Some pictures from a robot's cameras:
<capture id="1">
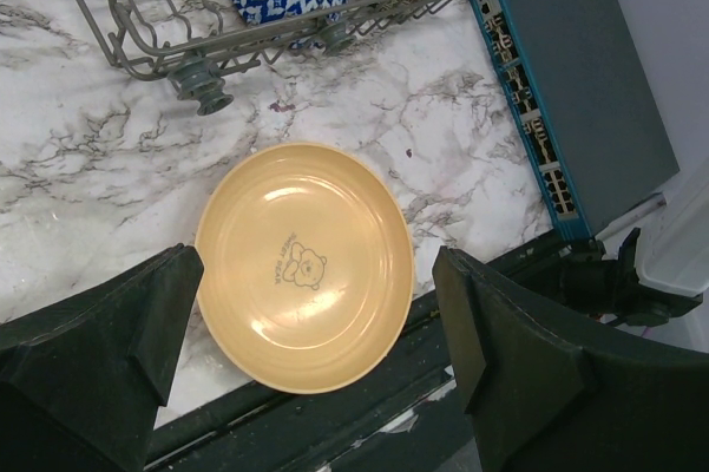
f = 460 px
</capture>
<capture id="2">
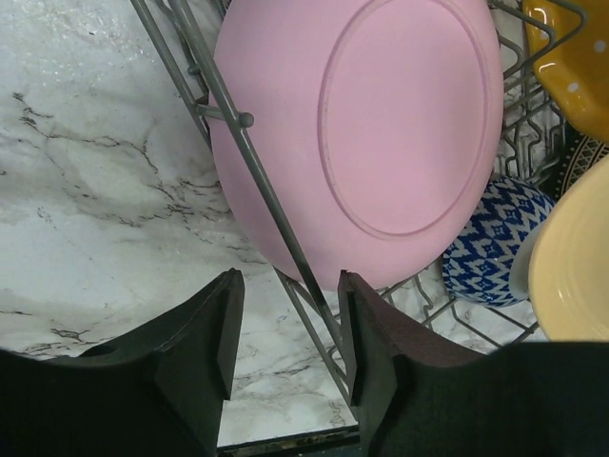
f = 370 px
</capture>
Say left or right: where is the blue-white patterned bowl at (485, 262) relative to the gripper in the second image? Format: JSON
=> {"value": "right"}
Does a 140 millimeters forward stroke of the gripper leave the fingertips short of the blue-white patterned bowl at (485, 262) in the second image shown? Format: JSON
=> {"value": false}
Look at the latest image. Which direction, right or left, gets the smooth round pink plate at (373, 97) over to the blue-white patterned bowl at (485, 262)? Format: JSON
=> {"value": "right"}
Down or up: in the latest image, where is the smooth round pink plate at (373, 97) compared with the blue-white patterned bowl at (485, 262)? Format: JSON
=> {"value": "up"}
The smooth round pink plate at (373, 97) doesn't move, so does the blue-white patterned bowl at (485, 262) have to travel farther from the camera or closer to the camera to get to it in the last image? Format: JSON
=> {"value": "closer"}
